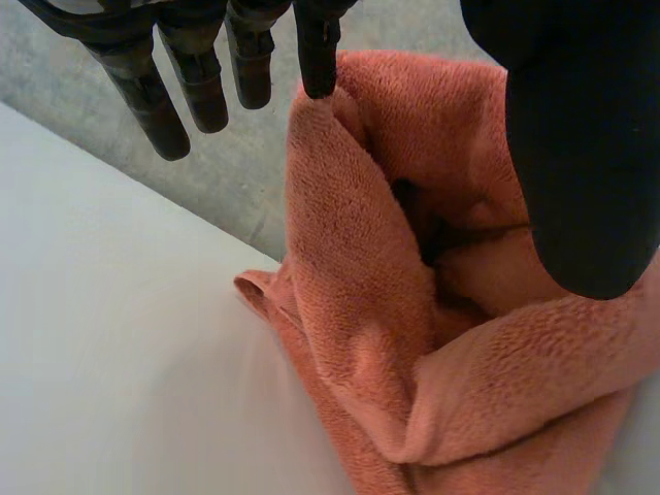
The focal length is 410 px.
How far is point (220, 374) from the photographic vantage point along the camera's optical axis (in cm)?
22.5

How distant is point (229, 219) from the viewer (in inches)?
18.27

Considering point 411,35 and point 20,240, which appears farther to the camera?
point 411,35

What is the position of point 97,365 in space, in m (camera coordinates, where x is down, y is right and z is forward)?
(0.054, -0.110, 0.189)

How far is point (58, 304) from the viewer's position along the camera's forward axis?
0.21 metres

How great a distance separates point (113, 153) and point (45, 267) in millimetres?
247

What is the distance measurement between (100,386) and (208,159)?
0.31m

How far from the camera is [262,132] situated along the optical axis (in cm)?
44.4

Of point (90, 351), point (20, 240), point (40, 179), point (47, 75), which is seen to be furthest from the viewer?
point (47, 75)

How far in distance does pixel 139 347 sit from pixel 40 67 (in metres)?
0.37

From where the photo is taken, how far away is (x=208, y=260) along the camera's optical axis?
360 mm

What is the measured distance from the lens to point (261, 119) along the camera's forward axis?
1.440 ft

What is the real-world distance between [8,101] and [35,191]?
19.7 centimetres

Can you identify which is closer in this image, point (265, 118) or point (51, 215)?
point (51, 215)

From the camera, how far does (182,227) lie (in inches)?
15.27

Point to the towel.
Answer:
(413,310)

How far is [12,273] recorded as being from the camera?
21.3 cm

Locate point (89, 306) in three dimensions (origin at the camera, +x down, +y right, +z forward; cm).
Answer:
(3.1, -13.3, 22.2)
